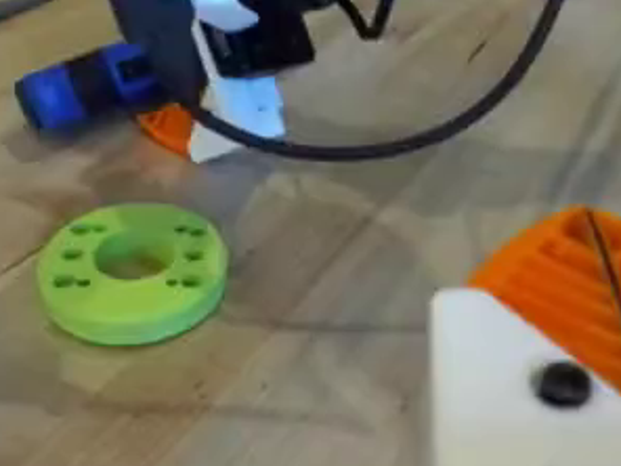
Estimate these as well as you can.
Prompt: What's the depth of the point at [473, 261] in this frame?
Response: 43.3 centimetres

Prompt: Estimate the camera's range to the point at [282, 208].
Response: 46.2 centimetres

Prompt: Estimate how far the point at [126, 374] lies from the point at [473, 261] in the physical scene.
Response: 19.5 centimetres

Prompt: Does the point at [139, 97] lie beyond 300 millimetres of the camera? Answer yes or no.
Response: Yes

